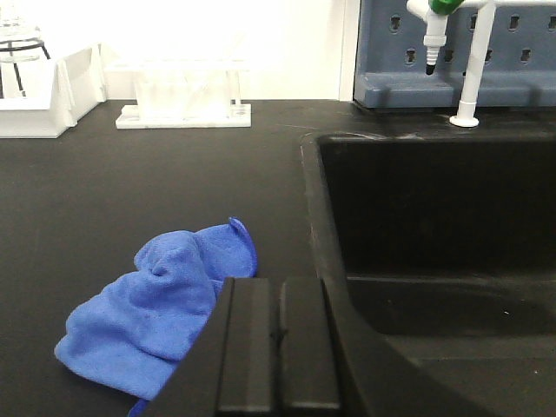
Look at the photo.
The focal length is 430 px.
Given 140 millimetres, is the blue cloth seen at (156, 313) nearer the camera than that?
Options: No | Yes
No
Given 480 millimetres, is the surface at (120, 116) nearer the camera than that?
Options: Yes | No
No
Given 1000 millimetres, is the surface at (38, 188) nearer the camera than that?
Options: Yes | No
Yes
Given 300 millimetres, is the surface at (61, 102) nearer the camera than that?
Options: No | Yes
No
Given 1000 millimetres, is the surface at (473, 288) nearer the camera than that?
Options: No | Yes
Yes
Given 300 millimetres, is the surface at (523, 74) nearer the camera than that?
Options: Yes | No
No
